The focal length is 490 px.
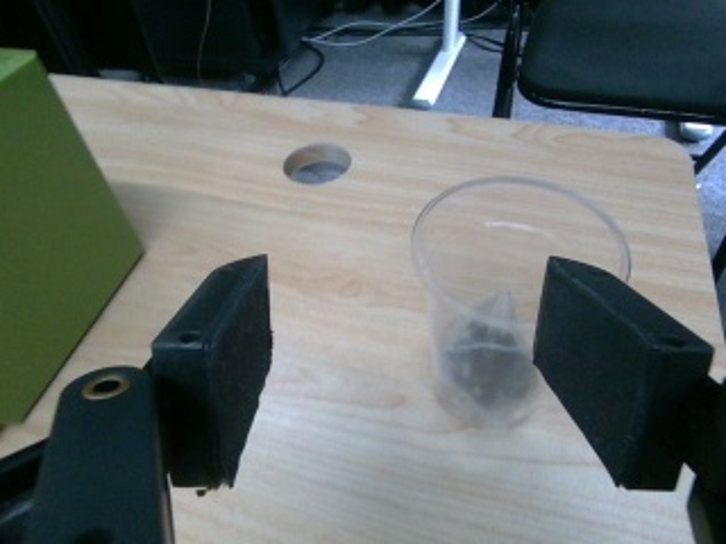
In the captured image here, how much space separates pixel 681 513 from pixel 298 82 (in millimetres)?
1733

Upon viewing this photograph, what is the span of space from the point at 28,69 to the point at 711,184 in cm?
140.8

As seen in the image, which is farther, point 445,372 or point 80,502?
point 445,372

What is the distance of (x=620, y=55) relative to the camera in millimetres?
777

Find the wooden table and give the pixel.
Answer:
[364, 477]

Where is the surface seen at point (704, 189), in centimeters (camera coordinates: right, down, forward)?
(82.2, -20.0, 119.1)

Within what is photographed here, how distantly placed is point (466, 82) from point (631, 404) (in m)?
1.68

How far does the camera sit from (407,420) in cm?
22.4

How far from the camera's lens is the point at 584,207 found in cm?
16.9

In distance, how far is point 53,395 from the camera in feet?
0.80

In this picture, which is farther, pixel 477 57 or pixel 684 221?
pixel 477 57

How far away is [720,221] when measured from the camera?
112.0 centimetres

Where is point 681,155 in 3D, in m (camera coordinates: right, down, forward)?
(0.217, -0.080, 0.337)

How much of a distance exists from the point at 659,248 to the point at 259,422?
0.24 m

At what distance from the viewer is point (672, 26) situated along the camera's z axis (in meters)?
0.83

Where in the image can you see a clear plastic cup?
[509, 307]

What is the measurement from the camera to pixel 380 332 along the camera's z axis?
0.26 meters

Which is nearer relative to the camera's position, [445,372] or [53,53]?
[445,372]

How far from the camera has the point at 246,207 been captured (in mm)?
334
